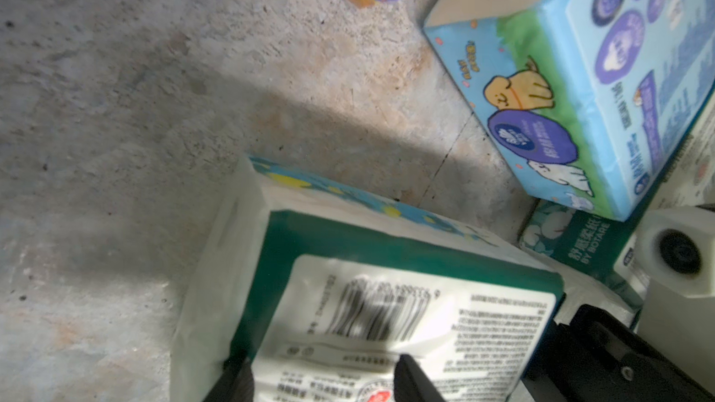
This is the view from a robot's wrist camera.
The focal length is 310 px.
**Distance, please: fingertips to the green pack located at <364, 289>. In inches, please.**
1.0

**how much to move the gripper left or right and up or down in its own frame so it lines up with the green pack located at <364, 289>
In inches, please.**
right by 0.5; up by 0.9

